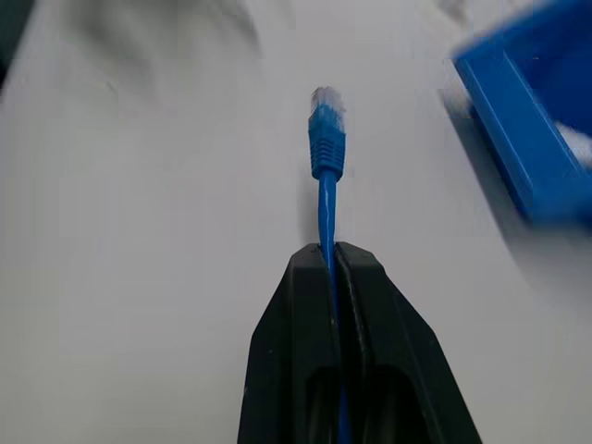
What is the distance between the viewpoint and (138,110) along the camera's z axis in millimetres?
186

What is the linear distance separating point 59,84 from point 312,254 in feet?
0.568

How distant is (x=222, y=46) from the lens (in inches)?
8.99

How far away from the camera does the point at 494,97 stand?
211 mm

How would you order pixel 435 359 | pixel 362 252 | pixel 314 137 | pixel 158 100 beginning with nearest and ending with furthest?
pixel 435 359 < pixel 362 252 < pixel 314 137 < pixel 158 100

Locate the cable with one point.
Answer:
(326,157)

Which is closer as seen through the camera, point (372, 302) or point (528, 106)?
point (372, 302)

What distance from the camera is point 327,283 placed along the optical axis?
7.2cm

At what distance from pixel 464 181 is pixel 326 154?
0.143m

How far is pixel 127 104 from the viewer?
0.187 m

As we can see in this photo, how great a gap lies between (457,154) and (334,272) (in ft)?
0.606

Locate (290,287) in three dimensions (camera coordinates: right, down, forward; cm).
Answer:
(0.0, 1.3, 7.3)

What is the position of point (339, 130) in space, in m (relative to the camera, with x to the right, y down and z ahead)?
(0.016, -0.030, 0.120)

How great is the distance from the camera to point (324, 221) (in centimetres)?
10.1

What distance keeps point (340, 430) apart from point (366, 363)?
16 millimetres

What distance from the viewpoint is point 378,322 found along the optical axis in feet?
0.210

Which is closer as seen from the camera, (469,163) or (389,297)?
(389,297)

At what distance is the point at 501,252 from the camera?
0.195m
